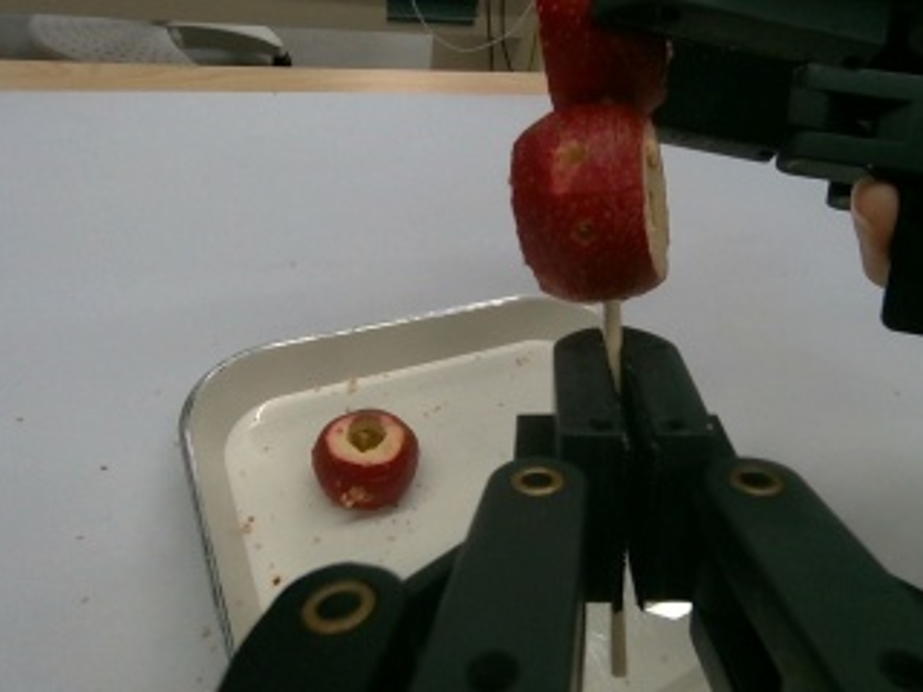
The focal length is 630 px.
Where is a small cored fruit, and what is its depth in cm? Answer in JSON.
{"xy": [364, 454], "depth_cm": 17.3}
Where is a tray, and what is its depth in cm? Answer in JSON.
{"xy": [454, 367], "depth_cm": 23.1}
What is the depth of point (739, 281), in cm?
32.5
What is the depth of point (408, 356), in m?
0.224
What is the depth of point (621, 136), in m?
0.081
